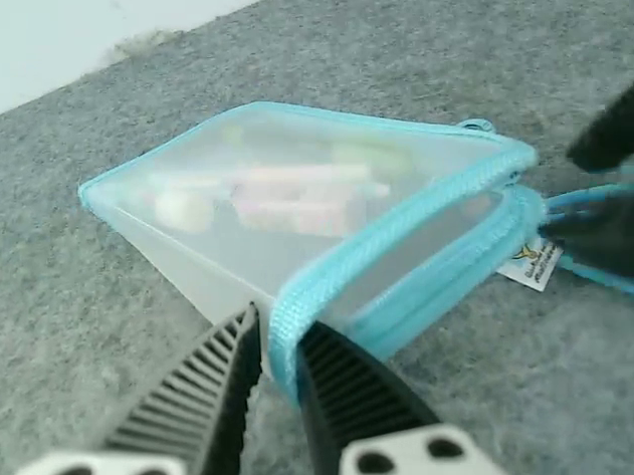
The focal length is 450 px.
<question>Depth of point [240, 68] from the viewer?
(A) 546 mm
(B) 326 mm
(C) 116 mm
(D) 195 mm</question>
<answer>(B)</answer>
<question>Depth of point [29, 71] from the viewer?
(A) 355 mm
(B) 622 mm</question>
<answer>(A)</answer>
<question>Depth of point [218, 184] from the viewer?
(A) 114 mm
(B) 220 mm</question>
<answer>(B)</answer>
<question>Depth of point [334, 20] from the viewer?
(A) 334 mm
(B) 563 mm</question>
<answer>(A)</answer>
<question>Depth of point [287, 456] from the viewer?
(A) 163 mm
(B) 316 mm</question>
<answer>(A)</answer>
<question>Depth of point [566, 145] from the viewer?
(A) 88 mm
(B) 137 mm
(C) 57 mm
(D) 212 mm</question>
<answer>(D)</answer>
<question>I'd like the distance from the camera to point [222, 143].
(A) 250 mm
(B) 116 mm</question>
<answer>(A)</answer>
